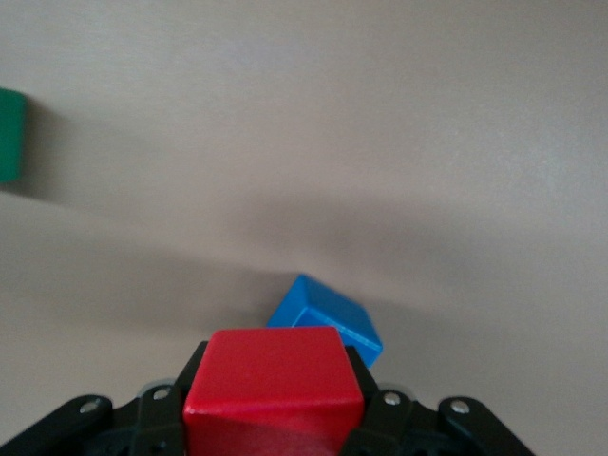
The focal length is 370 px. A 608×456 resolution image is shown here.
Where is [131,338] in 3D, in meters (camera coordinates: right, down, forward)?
(-0.110, 0.069, 0.231)

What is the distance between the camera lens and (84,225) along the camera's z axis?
0.700 feet

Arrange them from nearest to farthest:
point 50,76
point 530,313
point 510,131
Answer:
point 50,76 < point 510,131 < point 530,313

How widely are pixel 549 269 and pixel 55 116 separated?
31.2 centimetres

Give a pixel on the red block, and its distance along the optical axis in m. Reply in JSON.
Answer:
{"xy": [271, 385], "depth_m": 0.111}

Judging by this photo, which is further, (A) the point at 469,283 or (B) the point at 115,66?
(A) the point at 469,283

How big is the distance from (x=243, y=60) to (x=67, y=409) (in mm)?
176

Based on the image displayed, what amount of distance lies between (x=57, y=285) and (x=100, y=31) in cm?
14.7

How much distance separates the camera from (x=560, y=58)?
20.9cm

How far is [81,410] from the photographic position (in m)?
0.105

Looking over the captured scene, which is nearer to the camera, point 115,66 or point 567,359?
point 115,66

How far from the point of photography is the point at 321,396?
0.351ft

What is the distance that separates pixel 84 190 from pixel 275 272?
120mm

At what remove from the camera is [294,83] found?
8.01 inches

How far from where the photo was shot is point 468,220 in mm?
227

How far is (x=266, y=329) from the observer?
142 mm

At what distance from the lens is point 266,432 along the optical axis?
10.5cm

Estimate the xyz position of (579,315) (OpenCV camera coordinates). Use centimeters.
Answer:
(18.6, 5.9, 24.7)
